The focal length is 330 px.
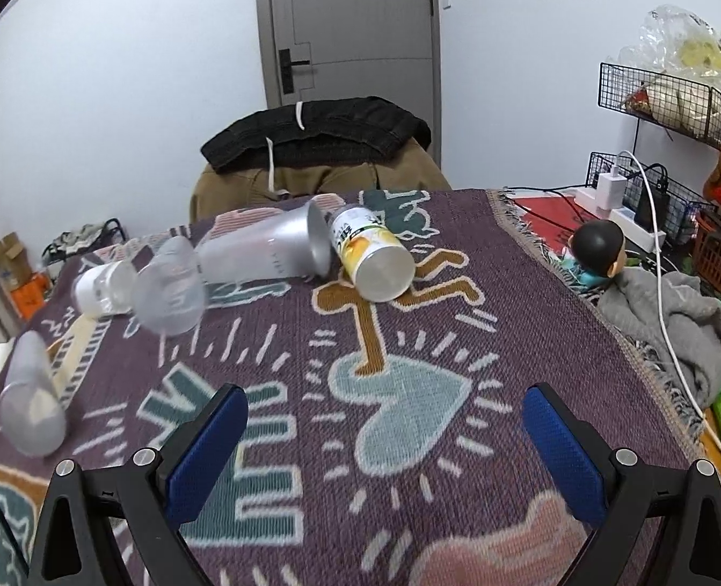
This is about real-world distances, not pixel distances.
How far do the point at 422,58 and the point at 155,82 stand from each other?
1388 millimetres

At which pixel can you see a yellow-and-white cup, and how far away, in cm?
[374, 258], 30.6 cm

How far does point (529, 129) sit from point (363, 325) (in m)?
0.989

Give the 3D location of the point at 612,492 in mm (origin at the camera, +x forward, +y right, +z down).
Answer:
(50, 58, 48)

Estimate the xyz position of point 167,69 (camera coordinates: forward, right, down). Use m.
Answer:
(1.172, -1.001, -1.112)

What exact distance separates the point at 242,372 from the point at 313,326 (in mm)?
83

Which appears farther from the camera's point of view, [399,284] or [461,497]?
[399,284]

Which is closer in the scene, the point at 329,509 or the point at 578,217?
the point at 329,509

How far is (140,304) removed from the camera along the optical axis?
0.969 feet

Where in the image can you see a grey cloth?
(674,328)

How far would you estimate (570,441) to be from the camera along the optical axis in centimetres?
7.0

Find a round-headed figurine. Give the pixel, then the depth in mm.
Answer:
(594, 248), 276 mm

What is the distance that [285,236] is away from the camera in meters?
0.334

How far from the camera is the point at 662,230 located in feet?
1.197

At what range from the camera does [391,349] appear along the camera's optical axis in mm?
288

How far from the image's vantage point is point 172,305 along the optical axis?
0.314 m

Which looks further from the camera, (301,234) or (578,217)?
(578,217)

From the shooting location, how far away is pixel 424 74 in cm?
143.4

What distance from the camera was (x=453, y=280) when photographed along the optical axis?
35.8 centimetres

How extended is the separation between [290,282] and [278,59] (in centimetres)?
146.9
